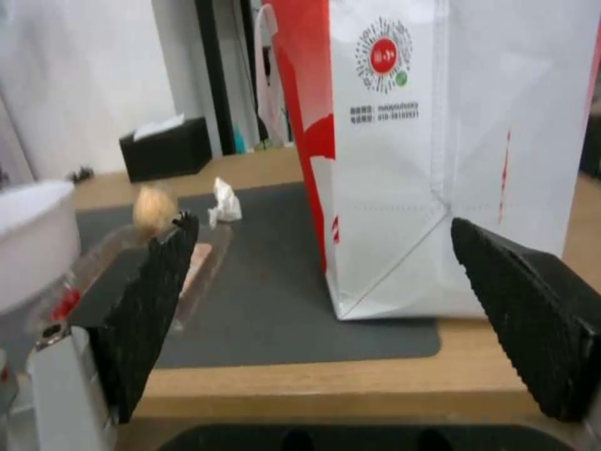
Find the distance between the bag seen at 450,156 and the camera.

25.5 cm.

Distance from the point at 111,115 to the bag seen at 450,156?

100.8 cm.

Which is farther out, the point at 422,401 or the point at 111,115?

The point at 111,115.

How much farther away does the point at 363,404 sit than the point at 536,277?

18.8 cm.

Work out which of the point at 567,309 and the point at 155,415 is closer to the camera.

The point at 567,309.

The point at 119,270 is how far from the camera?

8.9 cm.

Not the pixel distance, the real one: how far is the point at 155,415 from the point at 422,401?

25.7 cm.

